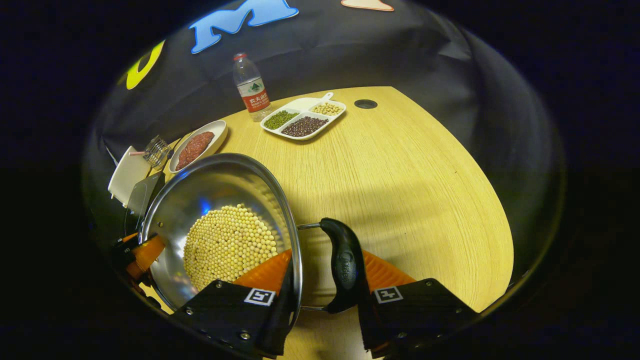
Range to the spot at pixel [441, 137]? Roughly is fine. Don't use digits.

Twenty-one centimetres.

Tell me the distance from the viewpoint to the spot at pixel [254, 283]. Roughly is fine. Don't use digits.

Seven centimetres.

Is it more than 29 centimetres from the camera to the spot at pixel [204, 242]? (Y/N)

N.

